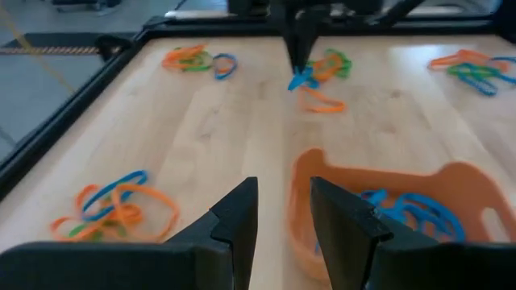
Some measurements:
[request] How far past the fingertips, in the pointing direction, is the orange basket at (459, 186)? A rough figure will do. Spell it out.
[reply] ten centimetres
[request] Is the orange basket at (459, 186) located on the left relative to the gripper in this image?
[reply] nope
